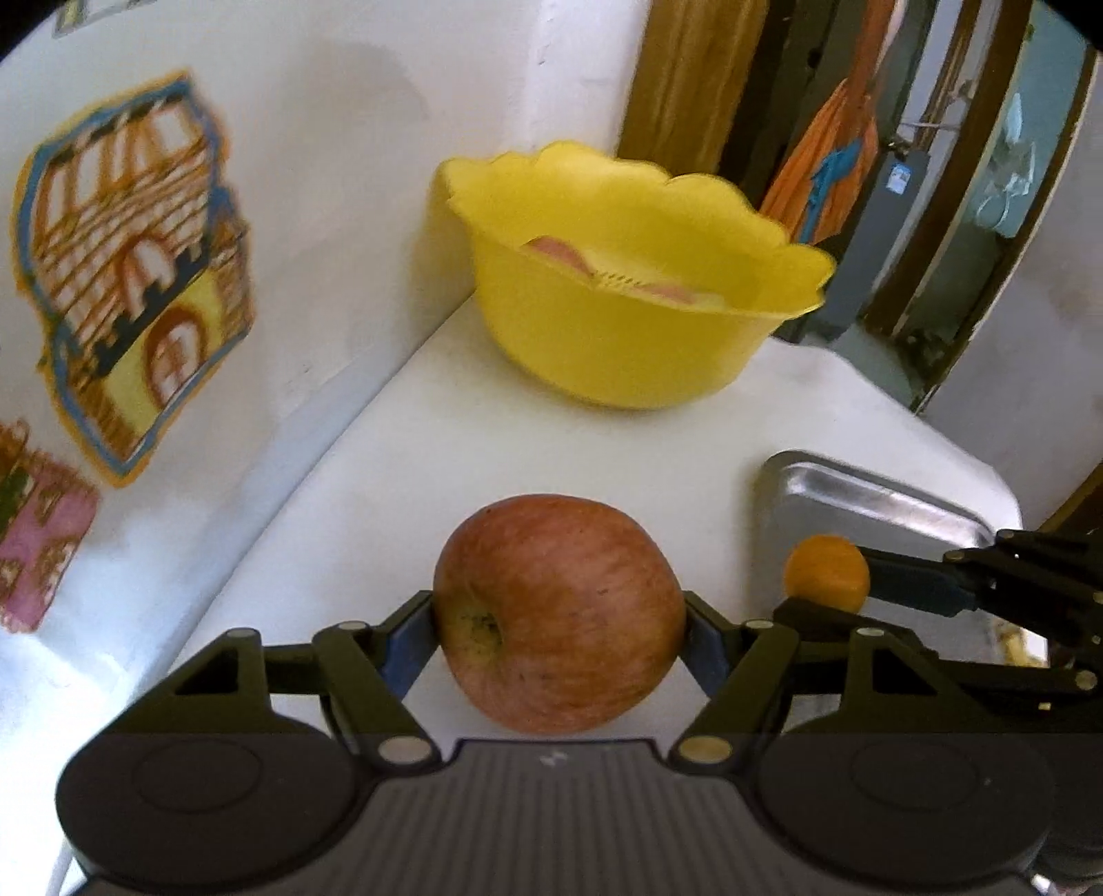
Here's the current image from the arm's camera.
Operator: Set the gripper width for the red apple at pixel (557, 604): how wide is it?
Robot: 6.3 cm
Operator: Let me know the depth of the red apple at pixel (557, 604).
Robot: 11.2 cm
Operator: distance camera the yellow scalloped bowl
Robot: 21.8 cm
